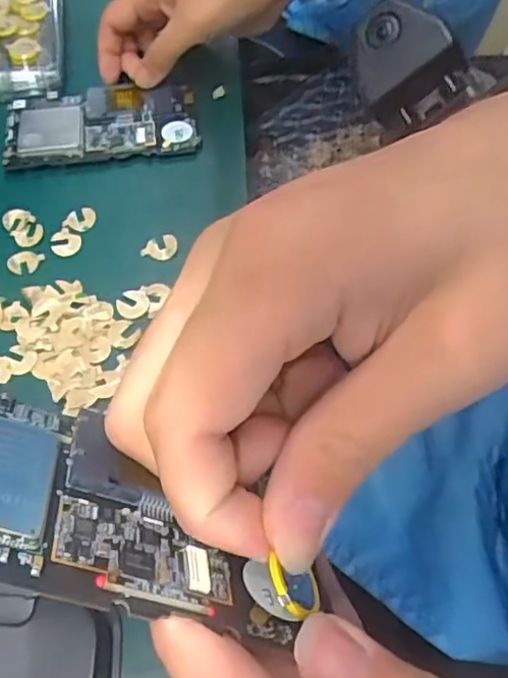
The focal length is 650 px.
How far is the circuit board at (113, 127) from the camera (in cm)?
42.5
